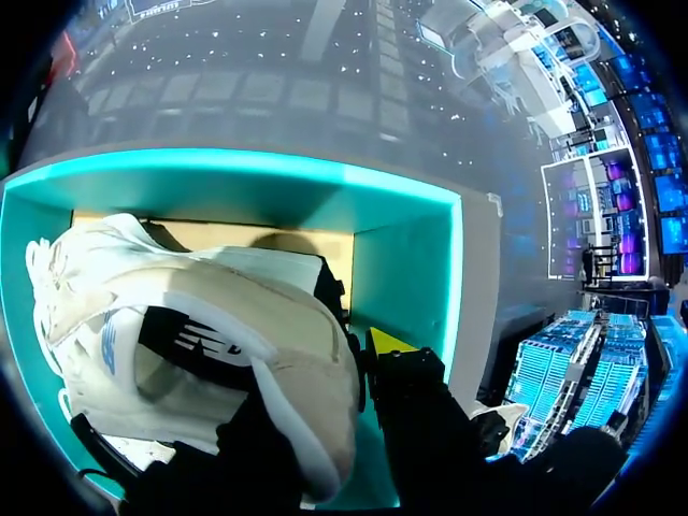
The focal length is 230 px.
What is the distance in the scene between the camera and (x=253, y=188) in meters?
0.092

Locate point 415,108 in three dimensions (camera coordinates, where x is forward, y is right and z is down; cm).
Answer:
(27.8, 9.7, -20.5)

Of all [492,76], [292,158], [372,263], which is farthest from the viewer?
[492,76]

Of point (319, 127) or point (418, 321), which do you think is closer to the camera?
point (418, 321)

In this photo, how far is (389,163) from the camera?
258 millimetres

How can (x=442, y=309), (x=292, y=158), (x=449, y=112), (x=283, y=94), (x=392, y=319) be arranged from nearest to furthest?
(x=292, y=158) < (x=442, y=309) < (x=392, y=319) < (x=283, y=94) < (x=449, y=112)

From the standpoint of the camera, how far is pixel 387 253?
165 millimetres

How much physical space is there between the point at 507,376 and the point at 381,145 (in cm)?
197.4

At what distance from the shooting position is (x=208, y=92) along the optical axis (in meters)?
0.179

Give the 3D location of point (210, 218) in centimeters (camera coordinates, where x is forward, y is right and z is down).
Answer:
(16.4, -11.6, -2.5)

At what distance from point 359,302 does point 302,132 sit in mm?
185

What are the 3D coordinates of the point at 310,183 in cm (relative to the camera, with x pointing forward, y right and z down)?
(8.6, -1.5, -2.6)

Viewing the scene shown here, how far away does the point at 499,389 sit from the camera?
129.2cm

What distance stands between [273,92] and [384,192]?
21.6 cm

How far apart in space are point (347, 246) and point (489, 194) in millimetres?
281

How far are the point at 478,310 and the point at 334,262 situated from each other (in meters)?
0.253

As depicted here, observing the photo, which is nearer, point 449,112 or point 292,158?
point 292,158

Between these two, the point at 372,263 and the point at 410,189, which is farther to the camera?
the point at 372,263

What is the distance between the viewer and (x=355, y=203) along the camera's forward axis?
114 millimetres

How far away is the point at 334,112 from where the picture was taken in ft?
0.768

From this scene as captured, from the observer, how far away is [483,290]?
31.5 centimetres

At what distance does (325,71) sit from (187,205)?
0.241m

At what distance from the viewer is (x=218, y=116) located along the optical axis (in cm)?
18.6
